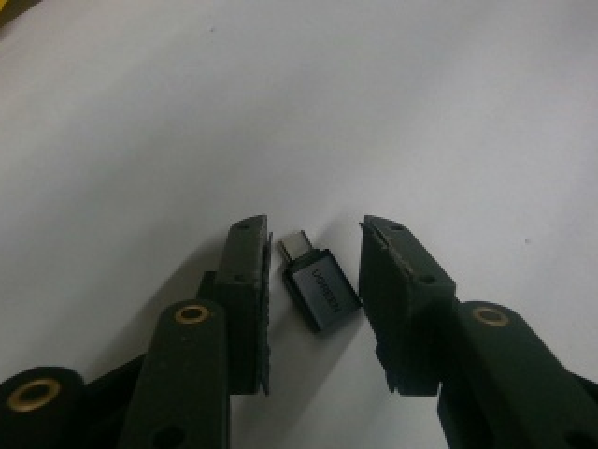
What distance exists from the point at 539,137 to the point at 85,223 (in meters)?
0.155

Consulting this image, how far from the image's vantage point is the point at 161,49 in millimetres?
140

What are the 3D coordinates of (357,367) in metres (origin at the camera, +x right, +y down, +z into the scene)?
(0.016, 0.039, 0.111)

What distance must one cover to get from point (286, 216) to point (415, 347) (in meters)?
0.061

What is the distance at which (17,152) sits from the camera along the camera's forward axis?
0.387 ft

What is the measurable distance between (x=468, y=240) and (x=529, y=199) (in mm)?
29

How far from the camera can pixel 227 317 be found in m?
0.071

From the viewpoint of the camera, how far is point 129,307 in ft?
0.352

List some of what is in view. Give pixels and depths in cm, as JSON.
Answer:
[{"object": "small dark grey USB adapter", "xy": [324, 292], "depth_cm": 10.9}]

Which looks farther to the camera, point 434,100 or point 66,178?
point 434,100

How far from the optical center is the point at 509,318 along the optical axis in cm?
7.0

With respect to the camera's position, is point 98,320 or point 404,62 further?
point 404,62

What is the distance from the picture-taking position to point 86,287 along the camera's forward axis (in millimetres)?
107

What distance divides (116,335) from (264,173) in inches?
2.49

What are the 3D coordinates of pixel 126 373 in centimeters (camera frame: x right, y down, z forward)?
(-2.8, 2.4, 6.4)

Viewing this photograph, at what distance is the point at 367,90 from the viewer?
147 mm

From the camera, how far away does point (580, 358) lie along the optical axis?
0.121m

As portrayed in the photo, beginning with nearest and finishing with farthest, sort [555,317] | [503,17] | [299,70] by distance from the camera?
[555,317]
[299,70]
[503,17]
